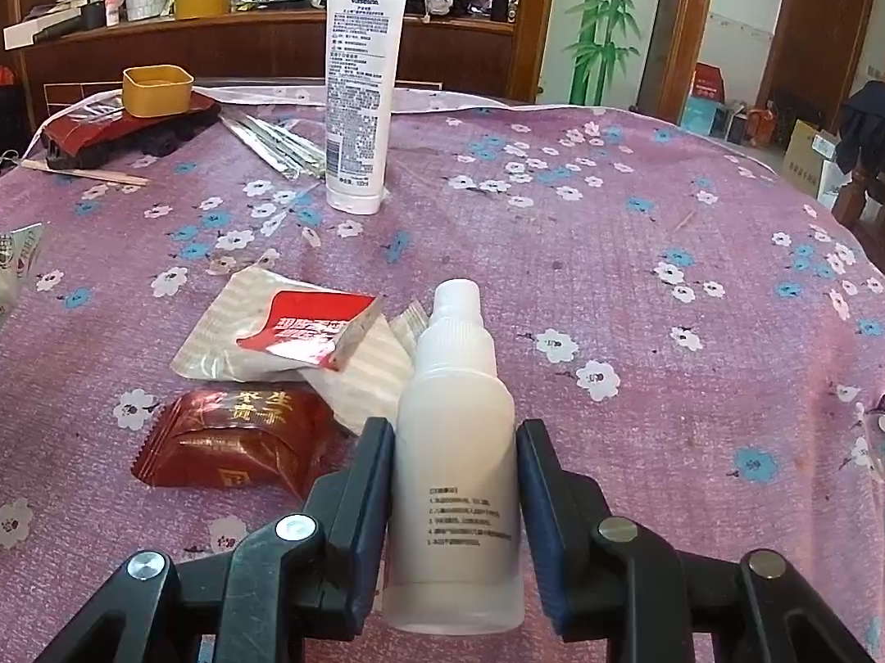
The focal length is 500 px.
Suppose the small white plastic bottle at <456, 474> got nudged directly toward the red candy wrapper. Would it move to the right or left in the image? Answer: left
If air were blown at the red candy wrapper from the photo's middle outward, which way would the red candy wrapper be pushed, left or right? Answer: left
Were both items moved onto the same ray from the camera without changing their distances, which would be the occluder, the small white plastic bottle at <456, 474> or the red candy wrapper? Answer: the small white plastic bottle
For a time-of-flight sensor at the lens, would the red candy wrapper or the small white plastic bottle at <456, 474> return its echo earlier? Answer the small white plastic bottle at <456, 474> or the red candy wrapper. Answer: the small white plastic bottle
